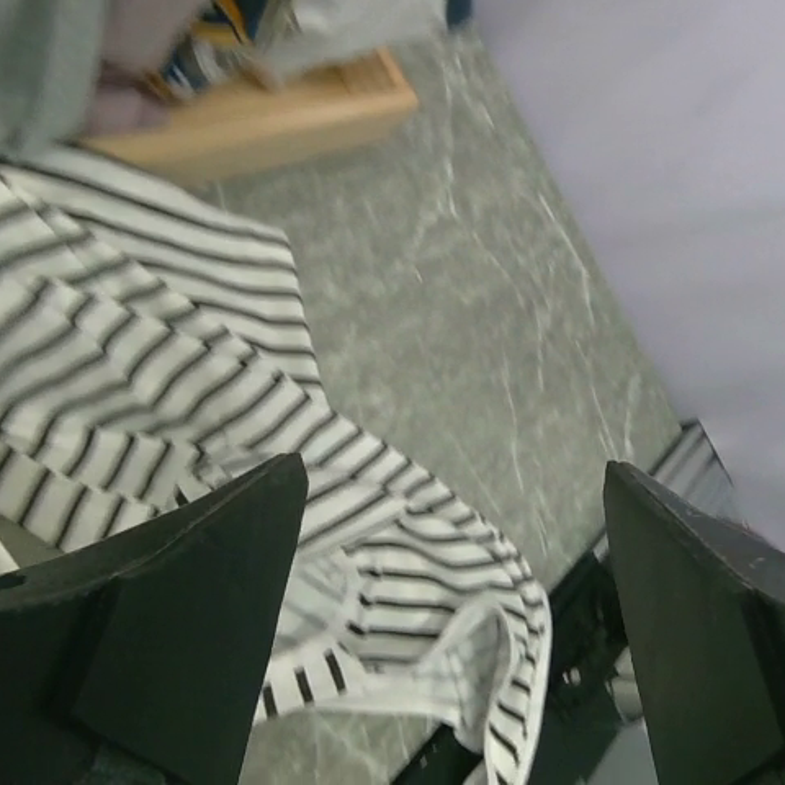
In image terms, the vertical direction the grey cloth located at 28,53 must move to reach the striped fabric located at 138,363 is down.
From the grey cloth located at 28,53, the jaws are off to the right as seen in the photo.
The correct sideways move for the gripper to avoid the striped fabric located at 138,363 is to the right.
